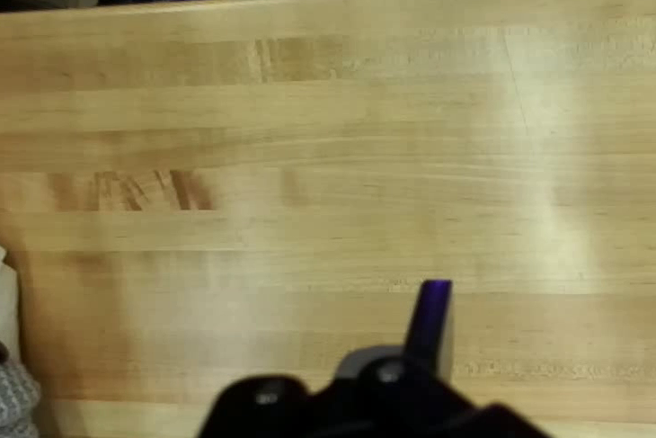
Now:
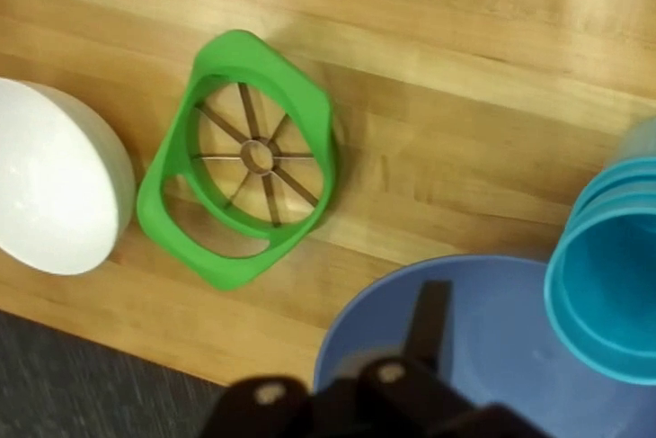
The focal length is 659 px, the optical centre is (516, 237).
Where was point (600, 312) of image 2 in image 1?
out of view
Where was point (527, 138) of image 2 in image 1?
out of view
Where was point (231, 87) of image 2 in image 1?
out of view
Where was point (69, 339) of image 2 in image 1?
out of view
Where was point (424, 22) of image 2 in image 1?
[598, 402]
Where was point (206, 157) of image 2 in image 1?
out of view
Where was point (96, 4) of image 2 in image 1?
out of view
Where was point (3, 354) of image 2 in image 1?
out of view
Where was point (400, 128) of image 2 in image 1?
out of view
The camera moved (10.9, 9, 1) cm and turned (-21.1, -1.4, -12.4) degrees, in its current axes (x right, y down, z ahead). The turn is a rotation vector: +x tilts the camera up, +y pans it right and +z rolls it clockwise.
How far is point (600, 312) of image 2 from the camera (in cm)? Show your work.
Match in image 1: out of view, so can't triangulate
Depth: about 28.8 cm
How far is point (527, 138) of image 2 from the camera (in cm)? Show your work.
Match in image 1: out of view, so can't triangulate
Depth: about 41.5 cm
